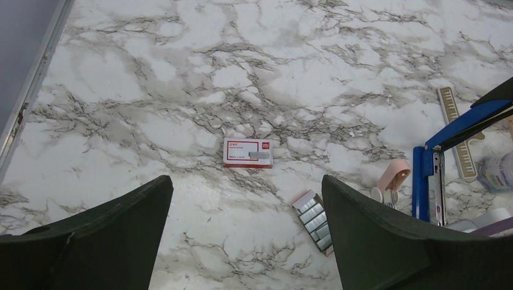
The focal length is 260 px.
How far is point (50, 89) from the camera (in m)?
0.372
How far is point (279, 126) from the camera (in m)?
0.388
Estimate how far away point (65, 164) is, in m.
0.350
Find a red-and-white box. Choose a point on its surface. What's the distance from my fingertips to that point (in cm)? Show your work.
Where the fingertips would meet: pixel (246, 181), depth ≈ 14.9 cm
Red-and-white box: pixel (248, 152), depth ≈ 35.9 cm
Ahead = object depth - fingertip depth = 35.9 - 14.9 = 21.0 cm
Right of the fingertips ≈ -0.7 cm
Down from the fingertips ≈ -1.3 cm
Straight-line distance = √(ahead² + right² + down²) = √(21.0² + (-0.7)² + (-1.3)²) = 21.1 cm
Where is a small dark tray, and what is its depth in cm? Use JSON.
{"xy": [315, 217], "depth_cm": 35.6}
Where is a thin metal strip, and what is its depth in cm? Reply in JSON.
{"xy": [466, 161], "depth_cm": 39.1}
